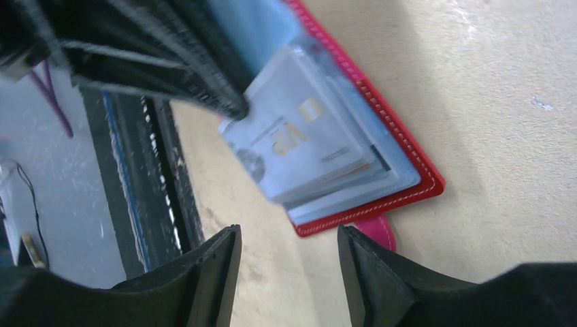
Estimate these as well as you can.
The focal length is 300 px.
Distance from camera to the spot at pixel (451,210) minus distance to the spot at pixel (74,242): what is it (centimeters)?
around -26.1 centimetres
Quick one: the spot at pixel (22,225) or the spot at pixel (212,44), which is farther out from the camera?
the spot at pixel (22,225)
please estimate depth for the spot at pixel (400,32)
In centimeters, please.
around 14.5 centimetres
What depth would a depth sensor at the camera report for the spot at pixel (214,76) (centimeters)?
around 12.9 centimetres
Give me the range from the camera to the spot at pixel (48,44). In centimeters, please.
around 11.9 centimetres
